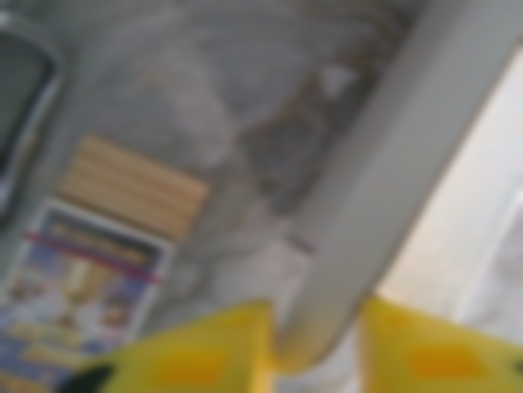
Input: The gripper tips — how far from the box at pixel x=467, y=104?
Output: 0.062 metres
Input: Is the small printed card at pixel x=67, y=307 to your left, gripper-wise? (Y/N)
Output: Y
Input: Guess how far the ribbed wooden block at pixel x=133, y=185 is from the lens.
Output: 0.198 metres
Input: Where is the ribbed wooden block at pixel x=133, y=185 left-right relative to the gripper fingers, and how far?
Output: left 0.083 metres
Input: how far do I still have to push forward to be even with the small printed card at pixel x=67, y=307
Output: 0.071 metres
